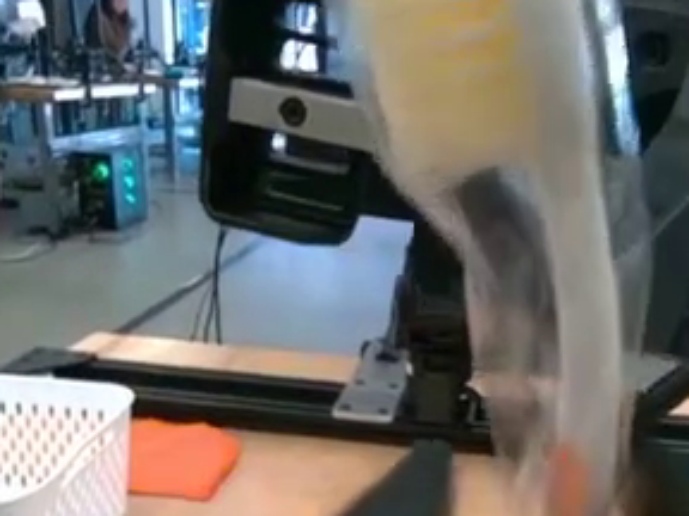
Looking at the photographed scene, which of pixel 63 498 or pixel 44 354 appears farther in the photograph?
pixel 44 354

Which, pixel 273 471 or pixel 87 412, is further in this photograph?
pixel 273 471

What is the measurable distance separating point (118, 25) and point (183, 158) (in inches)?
37.05

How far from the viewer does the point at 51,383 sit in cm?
52.7

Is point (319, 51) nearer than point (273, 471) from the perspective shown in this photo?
Yes

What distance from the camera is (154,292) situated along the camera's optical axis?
3.780 m

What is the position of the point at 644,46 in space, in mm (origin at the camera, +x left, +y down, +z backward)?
(-62, -44, -158)

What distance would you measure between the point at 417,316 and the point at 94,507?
11.19 inches

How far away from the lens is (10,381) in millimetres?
532

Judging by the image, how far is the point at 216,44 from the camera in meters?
0.174

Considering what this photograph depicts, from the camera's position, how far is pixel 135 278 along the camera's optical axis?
157.49 inches

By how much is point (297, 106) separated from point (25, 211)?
5.003 m

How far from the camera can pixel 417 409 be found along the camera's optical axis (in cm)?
62.5

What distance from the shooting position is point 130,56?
526.5cm

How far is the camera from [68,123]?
5077 millimetres

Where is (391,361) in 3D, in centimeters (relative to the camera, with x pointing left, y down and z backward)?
(-4.6, 9.8, -72.6)

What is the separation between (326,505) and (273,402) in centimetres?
14.0
